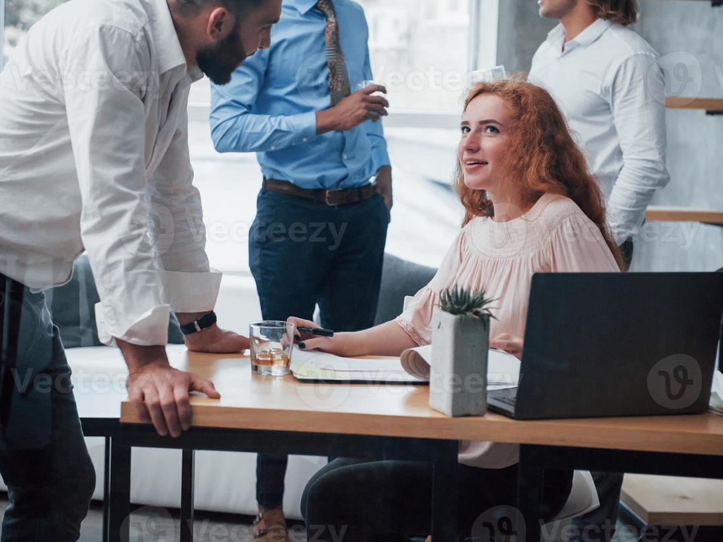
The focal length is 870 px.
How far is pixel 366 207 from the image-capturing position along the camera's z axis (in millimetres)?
2530

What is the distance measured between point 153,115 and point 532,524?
860 millimetres

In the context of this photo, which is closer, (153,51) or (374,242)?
(153,51)

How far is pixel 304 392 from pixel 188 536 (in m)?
0.58

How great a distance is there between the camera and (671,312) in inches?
44.2

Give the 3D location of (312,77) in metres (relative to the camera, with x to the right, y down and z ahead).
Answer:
(-0.14, -0.56, 2.51)

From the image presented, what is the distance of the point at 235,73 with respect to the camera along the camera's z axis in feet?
7.96

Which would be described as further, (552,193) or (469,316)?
(552,193)

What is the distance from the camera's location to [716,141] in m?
3.19

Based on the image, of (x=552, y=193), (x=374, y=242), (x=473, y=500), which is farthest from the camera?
(x=374, y=242)

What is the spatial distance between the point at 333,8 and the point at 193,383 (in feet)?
5.48

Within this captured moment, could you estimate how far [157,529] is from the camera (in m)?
2.61

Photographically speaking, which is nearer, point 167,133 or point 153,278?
point 153,278

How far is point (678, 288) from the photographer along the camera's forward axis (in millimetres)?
1115

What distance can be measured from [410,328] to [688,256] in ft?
7.12

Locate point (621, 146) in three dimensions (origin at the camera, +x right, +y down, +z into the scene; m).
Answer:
(0.71, -0.34, 2.36)

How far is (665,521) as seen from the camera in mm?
2518

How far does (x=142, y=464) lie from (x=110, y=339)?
1504mm

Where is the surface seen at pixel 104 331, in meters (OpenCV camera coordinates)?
(-0.36, 0.08, 1.21)

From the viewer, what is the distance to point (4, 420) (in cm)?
147

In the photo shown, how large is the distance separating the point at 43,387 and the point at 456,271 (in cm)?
79

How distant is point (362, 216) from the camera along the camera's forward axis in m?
2.51

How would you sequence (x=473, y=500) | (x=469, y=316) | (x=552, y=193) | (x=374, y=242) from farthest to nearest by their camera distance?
(x=374, y=242) > (x=552, y=193) > (x=473, y=500) > (x=469, y=316)
